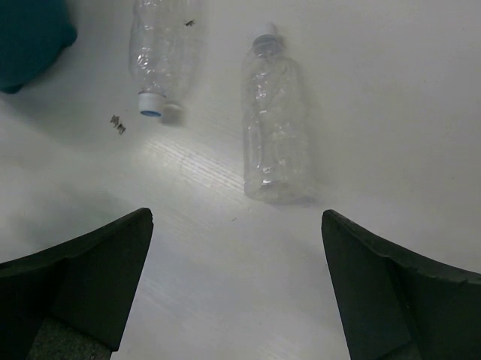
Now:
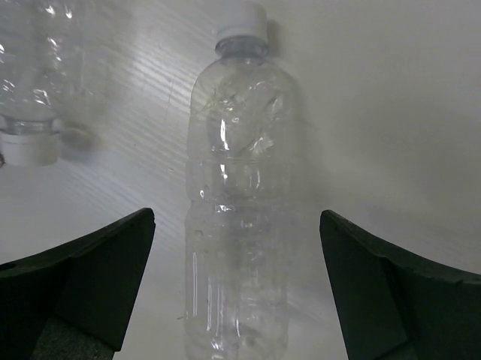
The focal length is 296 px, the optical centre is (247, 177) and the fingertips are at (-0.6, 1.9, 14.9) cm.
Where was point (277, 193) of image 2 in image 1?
[293, 122]
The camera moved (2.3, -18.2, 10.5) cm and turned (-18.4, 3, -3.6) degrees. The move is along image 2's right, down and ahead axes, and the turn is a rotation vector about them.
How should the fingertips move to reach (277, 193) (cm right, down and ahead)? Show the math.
In image 1: (293, 122)
Lens distortion: small
With the camera's turn undone = (293, 122) rotated by (18.4, -3, 3.6) degrees = (289, 17)
Shift in y = 17 - 193 = -176 px
Pixels from centre = 17 - 177 = -160 px
Depth = (focal length * move down - pixels from centre * move ahead) / shift = (296 * (-18.2) - (-160) * 10.5) / (-176) = (-5387.2 - (-1680)) / (-176) = -3707.2 / (-176) = 21.1 cm
Right of the camera = (x - centre x) * depth / focal length = (277 - 247) * 21.1 / 296 = 2.1 cm
Down from the camera = (y - centre y) * depth / focal length = (193 - 177) * 21.1 / 296 = 1.1 cm
Offset = (right, down, depth) - fingertips = (2.1, 1.1, 21.1) - (-0.6, 1.9, 14.9) = (2.7, -0.8, 6.2) cm
Would the fingertips close on that exact spot? no
